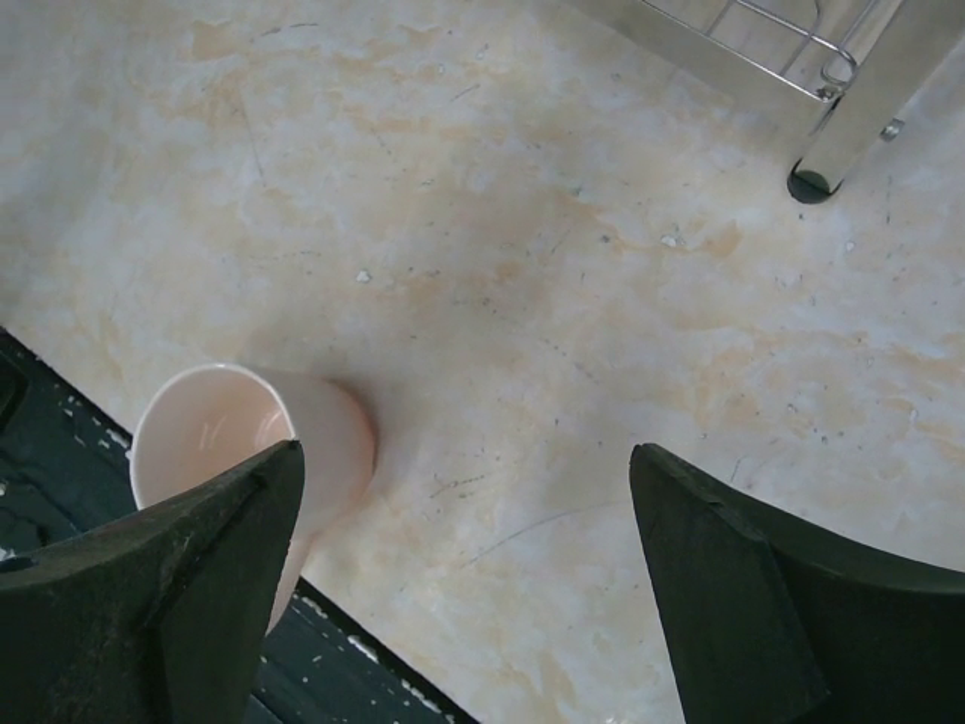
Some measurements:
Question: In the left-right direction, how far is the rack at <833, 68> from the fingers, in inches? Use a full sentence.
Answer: I need to move sideways to line up with the rack at <833, 68>, and the move is 7.1 in to the right.

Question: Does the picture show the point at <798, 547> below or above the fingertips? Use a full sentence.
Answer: The point at <798, 547> appears below the fingertips in the picture.

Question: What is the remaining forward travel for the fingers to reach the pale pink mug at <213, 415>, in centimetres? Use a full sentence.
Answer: Moving straight along its axis, the tool tip reaches the level of the pale pink mug at <213, 415> after 9.1 cm.

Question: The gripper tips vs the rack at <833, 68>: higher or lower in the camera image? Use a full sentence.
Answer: In the camera image, the gripper tips appear lower than the rack at <833, 68>.

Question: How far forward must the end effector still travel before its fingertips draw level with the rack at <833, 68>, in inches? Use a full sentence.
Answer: Along where the gripper points, the separation between its tips and the rack at <833, 68> is 8.7 in.

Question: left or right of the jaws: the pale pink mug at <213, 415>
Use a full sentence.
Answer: To line up with the pale pink mug at <213, 415>, the gripper must shift left.

